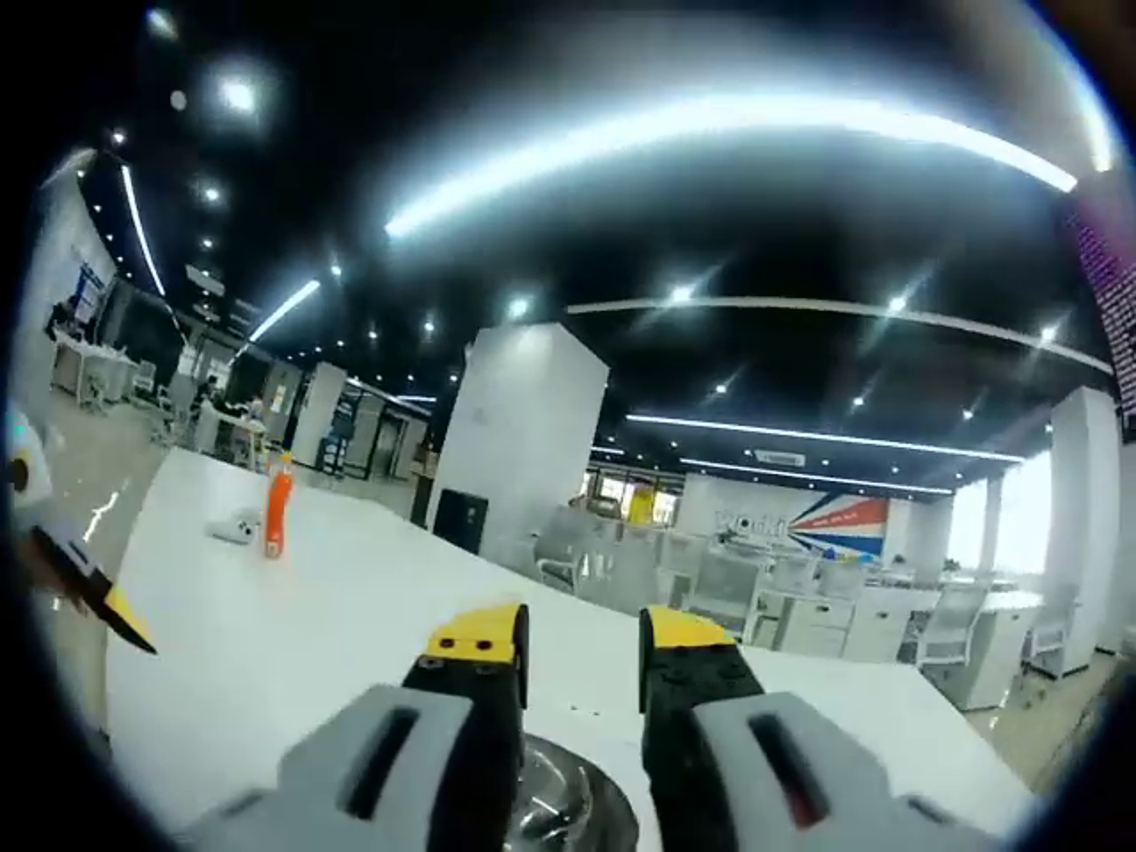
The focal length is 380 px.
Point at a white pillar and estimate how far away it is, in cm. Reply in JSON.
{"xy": [526, 409], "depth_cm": 326.0}
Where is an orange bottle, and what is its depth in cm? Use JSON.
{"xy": [281, 480], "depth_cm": 57.5}
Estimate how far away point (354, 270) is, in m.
3.352
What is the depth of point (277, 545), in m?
0.559
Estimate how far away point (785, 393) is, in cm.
396.8
